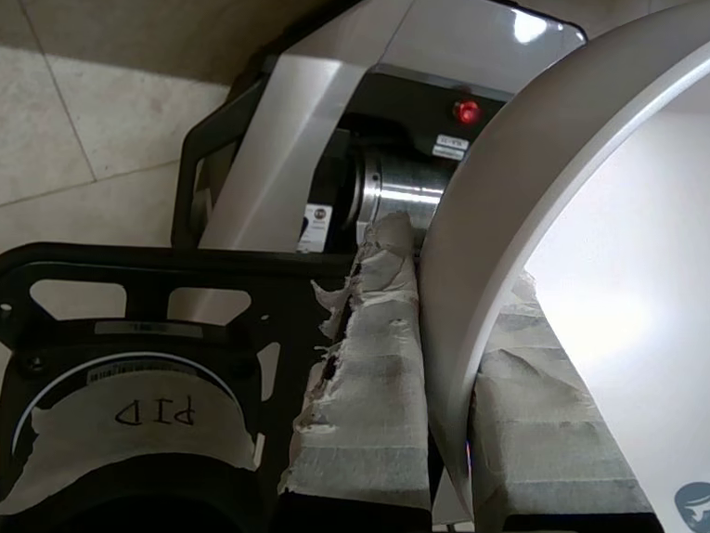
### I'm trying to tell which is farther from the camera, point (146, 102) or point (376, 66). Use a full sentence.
Ranking point (146, 102) and point (376, 66) by depth, the farther comes out as point (146, 102).

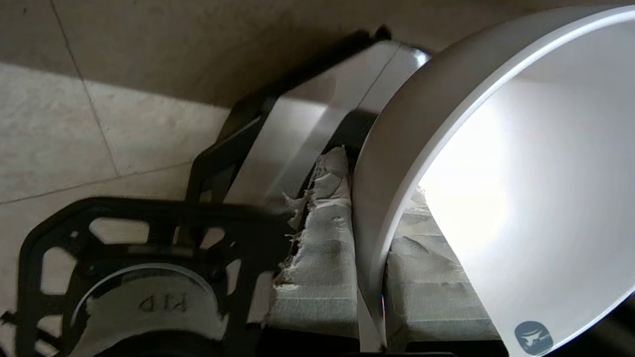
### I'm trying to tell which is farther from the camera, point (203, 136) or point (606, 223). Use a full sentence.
Ranking point (203, 136) and point (606, 223) by depth, the farther comes out as point (203, 136).

